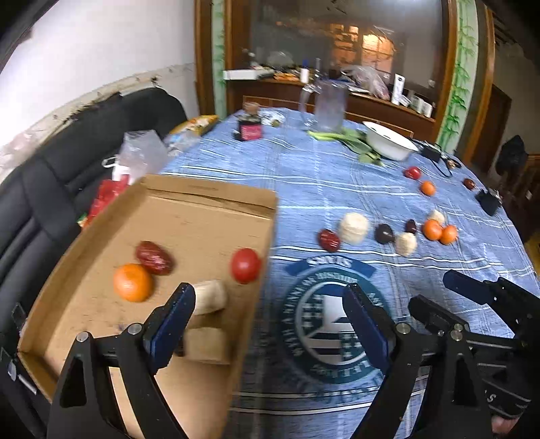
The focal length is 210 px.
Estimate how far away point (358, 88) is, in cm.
80.7
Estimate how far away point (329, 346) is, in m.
0.152
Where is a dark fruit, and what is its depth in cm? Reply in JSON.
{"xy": [383, 232], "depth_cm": 23.2}
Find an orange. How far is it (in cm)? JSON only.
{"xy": [132, 281], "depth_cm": 14.5}
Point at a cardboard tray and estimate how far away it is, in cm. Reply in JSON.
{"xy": [201, 220], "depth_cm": 25.0}
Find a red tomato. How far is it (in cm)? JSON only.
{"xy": [246, 261], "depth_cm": 18.1}
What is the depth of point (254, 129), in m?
0.420
